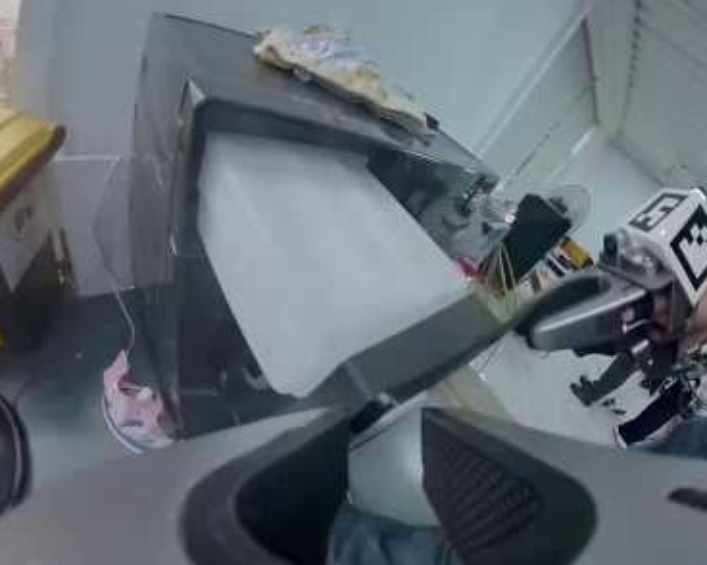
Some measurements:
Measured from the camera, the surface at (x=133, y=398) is 0.56 meters away.
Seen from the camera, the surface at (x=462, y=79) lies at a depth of 1.24 meters.
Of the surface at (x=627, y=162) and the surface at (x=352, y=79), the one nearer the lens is the surface at (x=352, y=79).
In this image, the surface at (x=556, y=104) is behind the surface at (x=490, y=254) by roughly 0.40 meters.
